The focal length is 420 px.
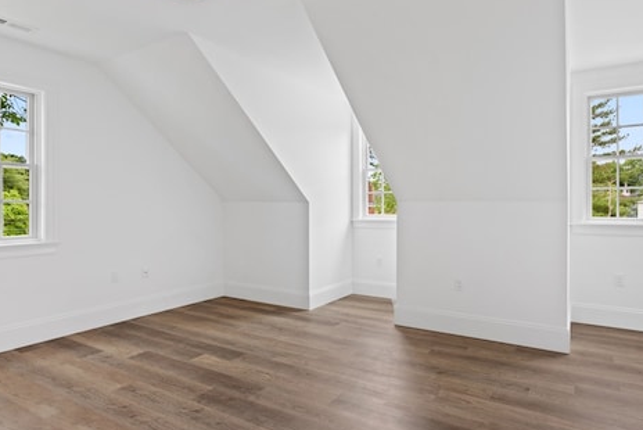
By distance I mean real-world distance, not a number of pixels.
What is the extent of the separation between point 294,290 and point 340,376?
2088mm

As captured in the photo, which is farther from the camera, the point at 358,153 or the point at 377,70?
the point at 358,153

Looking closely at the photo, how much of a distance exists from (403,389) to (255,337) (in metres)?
1.64

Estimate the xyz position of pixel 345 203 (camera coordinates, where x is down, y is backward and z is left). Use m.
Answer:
(-0.16, -5.62, -0.34)

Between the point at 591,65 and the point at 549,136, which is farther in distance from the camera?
the point at 591,65

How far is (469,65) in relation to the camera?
2.92 metres

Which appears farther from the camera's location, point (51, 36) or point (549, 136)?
point (51, 36)

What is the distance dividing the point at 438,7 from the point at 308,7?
2.99 ft

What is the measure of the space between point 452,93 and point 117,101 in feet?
11.4

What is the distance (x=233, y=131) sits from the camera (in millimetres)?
4401

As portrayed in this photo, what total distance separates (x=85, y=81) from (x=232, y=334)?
2906 mm

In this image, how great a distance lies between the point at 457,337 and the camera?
149 inches

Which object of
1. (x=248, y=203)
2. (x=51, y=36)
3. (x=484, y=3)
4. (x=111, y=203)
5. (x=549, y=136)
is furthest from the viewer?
(x=248, y=203)

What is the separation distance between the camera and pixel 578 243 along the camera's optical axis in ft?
13.8

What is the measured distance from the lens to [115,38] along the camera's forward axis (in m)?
3.70

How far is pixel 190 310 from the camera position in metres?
4.96

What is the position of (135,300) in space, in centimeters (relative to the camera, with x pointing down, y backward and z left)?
(93, -467, 203)

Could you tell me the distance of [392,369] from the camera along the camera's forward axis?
10.2 ft

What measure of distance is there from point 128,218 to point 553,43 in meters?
4.26

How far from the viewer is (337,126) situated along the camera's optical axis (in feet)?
18.1

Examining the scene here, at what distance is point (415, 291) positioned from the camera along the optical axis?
4.15 meters

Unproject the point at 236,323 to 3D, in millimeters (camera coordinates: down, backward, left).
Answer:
(1131, -4378, 876)

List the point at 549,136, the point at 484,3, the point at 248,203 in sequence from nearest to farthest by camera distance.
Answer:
1. the point at 484,3
2. the point at 549,136
3. the point at 248,203
